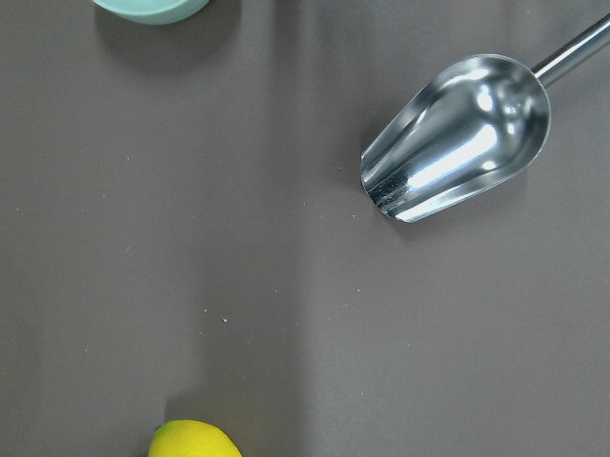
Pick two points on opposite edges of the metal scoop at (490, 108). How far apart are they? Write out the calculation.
Real size ≈ 9.5 cm
Edge pixels: (466, 59), (521, 170)
Size in the image = √((521 − 466)² + (170 − 59)²) = 124 px
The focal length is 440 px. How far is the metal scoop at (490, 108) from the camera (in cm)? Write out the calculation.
Depth = focal length × real size ÷ size in the image = 440 × 9.5 ÷ 124 = 33.7 cm
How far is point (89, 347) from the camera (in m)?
0.39
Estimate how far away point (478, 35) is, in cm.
36.9
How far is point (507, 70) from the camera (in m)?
0.33
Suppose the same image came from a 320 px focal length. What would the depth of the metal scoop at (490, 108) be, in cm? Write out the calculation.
Depth = focal length × real size ÷ size in the image = 320 × 9.5 ÷ 124 = 24.5 cm
